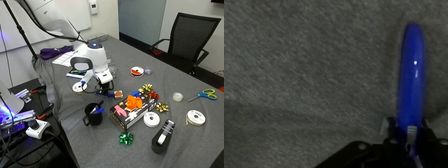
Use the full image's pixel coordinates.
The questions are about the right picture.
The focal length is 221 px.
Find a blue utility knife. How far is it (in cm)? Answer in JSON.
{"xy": [412, 75], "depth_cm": 13.6}
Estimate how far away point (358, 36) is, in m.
0.15
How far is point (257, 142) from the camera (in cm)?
18.2
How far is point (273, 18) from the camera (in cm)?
14.4
